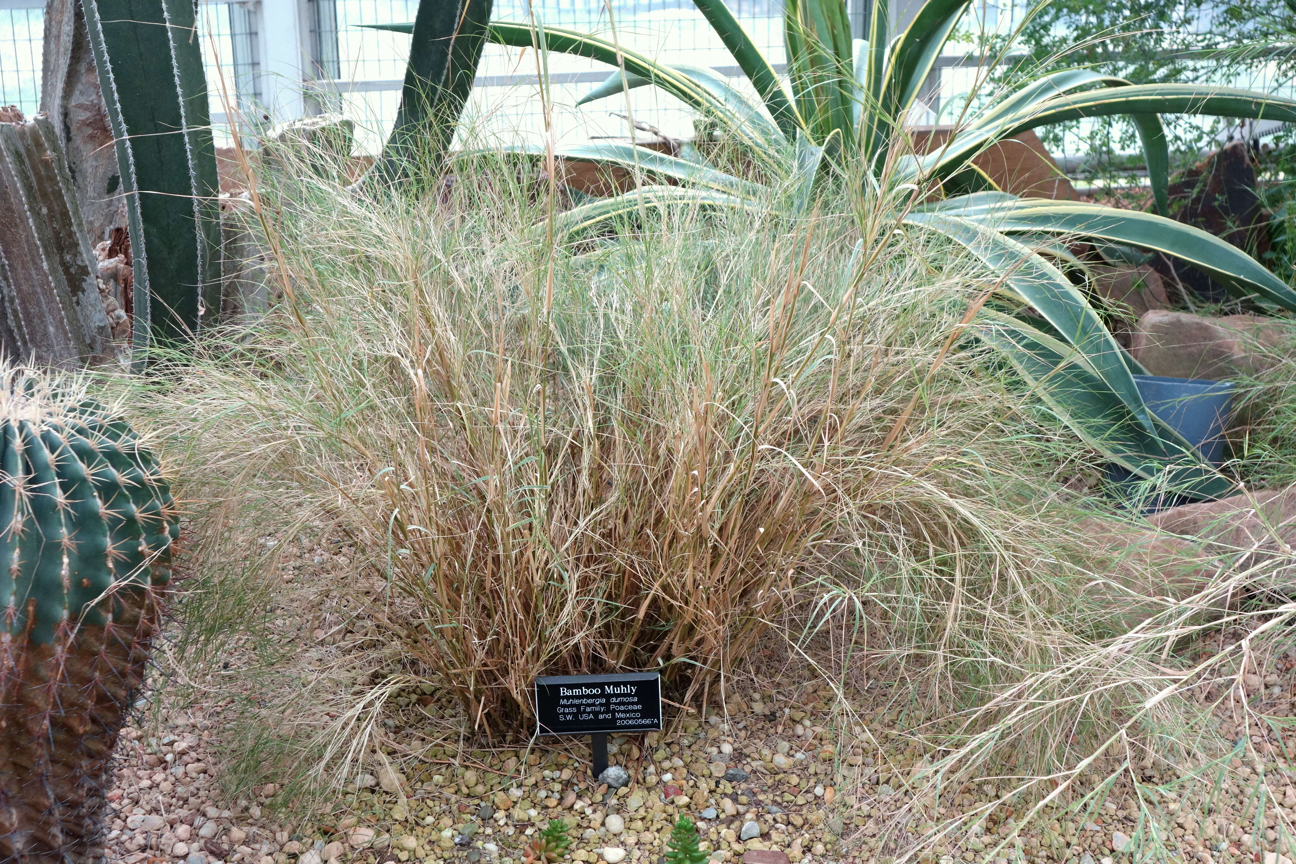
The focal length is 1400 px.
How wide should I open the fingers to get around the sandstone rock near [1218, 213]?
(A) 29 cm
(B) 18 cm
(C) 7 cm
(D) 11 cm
(B)
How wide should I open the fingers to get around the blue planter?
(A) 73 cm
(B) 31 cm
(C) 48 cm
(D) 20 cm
(D)
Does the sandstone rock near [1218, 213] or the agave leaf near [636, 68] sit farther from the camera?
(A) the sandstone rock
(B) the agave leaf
(A)
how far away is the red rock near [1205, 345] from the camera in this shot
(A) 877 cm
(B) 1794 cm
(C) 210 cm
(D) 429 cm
(C)
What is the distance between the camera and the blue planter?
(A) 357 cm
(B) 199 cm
(B)
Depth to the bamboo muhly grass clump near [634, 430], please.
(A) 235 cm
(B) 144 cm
(B)
